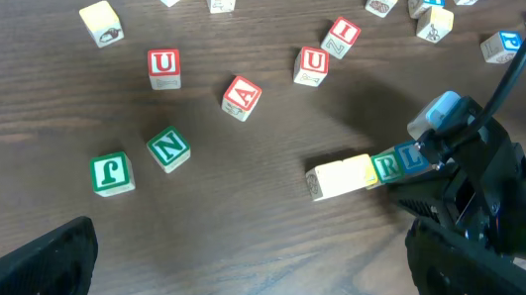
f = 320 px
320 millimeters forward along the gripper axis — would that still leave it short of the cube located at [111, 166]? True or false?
False

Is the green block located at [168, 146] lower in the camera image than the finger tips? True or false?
False

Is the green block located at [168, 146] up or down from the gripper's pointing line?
down

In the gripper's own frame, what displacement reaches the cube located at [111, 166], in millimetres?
left 117, down 82 and forward 158

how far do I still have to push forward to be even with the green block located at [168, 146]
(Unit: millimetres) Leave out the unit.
180

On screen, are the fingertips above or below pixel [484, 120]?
Below

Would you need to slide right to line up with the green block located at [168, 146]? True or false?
False

